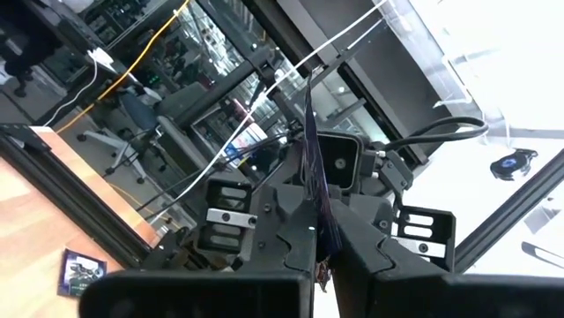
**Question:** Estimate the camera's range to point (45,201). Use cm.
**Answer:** 44.1 centimeters, roughly.

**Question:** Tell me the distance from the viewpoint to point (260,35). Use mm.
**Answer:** Close to 3384 millimeters.

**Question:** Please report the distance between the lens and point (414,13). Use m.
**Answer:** Roughly 2.915 meters from the viewpoint.

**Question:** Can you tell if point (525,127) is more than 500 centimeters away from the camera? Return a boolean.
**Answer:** False

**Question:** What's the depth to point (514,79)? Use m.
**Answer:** 2.583 meters or so.

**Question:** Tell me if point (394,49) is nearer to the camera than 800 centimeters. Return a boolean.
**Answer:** True

